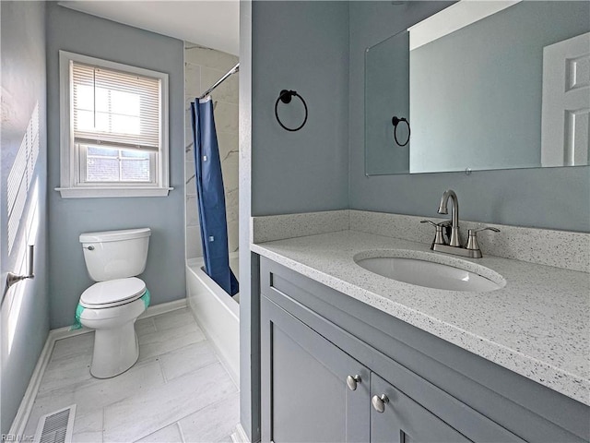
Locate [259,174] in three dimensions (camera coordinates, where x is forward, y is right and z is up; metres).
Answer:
(1.21, -0.15, 0.20)

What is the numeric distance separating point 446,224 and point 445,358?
646 millimetres

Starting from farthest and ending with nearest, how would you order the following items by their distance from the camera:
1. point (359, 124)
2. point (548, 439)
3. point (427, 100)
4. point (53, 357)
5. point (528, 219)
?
point (53, 357) > point (359, 124) > point (427, 100) > point (528, 219) > point (548, 439)

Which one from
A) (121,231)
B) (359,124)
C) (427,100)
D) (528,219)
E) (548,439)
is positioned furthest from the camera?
(121,231)

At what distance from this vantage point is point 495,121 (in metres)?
1.01

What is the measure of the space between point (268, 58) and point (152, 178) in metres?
1.76

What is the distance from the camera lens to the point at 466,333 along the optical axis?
47 centimetres

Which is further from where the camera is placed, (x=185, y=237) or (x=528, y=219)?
(x=185, y=237)

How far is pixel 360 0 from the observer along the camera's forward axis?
1.42m

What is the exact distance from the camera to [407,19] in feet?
4.08

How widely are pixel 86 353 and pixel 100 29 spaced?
95.3 inches

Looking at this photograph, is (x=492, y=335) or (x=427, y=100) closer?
(x=492, y=335)

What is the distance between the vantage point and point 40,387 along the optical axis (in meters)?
1.63

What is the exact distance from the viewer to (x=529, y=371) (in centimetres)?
40

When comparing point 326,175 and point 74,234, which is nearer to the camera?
point 326,175

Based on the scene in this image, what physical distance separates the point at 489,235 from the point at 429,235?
8.7 inches

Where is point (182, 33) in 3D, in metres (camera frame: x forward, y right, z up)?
(2.43, -0.96, 1.60)

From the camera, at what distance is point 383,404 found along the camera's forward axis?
25.2 inches

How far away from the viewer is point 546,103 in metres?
0.90

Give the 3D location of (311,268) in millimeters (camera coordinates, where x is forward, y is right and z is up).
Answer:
(840, 48, -137)

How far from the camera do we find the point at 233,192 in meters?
2.86

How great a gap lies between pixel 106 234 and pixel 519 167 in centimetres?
249

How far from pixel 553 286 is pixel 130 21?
9.96 ft
